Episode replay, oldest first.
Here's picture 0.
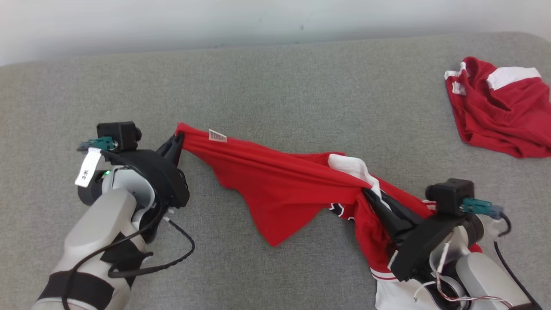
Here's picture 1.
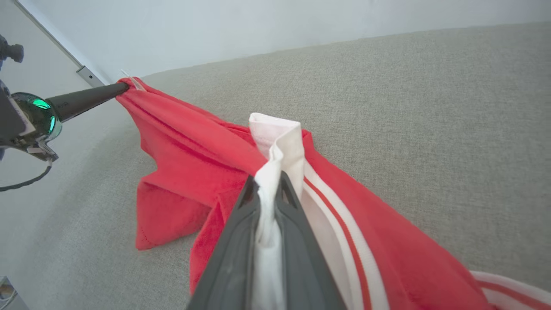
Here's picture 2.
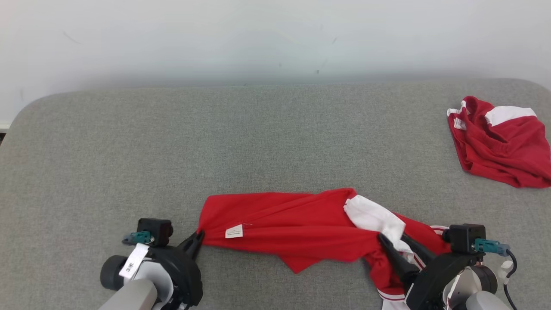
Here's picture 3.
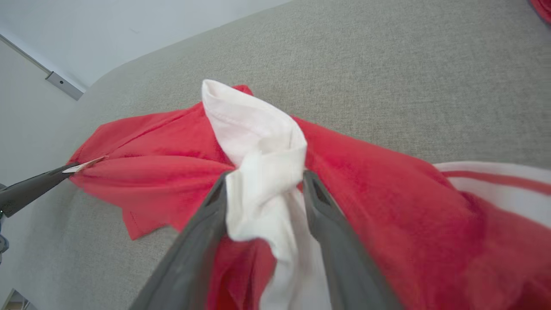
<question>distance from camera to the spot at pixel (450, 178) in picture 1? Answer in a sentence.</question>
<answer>It's roughly 13.5cm from the lens.</answer>
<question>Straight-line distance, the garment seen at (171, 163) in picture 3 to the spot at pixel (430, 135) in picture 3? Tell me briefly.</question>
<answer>17.4cm</answer>
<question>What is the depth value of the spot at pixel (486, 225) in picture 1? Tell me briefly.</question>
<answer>Around 11.5cm.</answer>
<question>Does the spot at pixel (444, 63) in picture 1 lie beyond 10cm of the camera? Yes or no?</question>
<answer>Yes.</answer>
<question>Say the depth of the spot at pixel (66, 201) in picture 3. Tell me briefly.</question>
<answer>Close to 24.6cm.</answer>
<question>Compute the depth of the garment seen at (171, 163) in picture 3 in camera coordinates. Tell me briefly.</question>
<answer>Somewhere near 16.0cm.</answer>
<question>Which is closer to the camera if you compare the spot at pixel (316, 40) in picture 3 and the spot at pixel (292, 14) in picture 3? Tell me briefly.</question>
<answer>Looks like the spot at pixel (316, 40) in picture 3.</answer>
